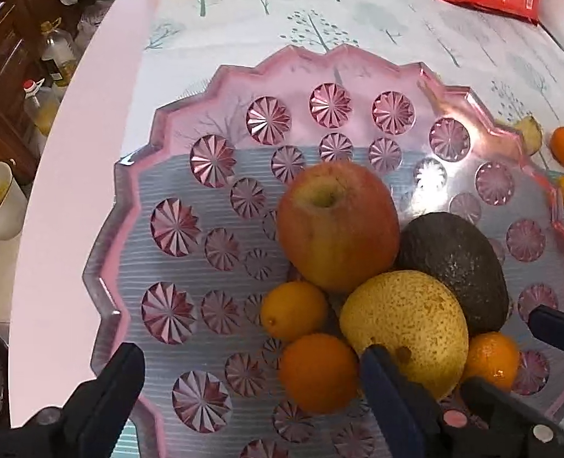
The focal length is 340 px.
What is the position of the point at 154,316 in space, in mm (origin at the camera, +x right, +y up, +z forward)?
(-56, -38, 138)

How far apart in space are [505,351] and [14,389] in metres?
0.295

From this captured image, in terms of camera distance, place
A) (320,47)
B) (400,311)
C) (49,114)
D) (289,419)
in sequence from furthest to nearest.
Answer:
(49,114)
(320,47)
(289,419)
(400,311)

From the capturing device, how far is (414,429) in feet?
0.227

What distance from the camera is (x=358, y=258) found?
0.501ft

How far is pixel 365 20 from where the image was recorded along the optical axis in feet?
1.098

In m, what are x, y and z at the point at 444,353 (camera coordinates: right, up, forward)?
(0.066, -0.048, 0.118)

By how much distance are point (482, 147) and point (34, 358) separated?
329 mm

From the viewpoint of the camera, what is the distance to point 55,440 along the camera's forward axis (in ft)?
0.180

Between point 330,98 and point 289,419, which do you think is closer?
point 289,419

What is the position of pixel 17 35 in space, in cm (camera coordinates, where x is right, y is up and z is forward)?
(-100.2, 81.1, 86.0)

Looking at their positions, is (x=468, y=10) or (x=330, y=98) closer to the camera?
(x=330, y=98)

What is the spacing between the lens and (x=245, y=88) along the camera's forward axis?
18.3 centimetres

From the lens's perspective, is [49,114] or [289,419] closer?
[289,419]

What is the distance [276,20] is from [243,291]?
0.295 m

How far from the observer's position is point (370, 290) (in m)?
0.143

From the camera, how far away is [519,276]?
0.180 meters

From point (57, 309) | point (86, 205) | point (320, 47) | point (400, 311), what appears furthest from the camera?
point (320, 47)

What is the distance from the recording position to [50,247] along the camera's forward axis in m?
0.195

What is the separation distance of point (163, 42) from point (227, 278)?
0.259 m

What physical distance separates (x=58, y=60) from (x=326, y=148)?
152.0 cm

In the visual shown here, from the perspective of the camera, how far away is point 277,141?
7.91 inches

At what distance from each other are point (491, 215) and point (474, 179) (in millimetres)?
27
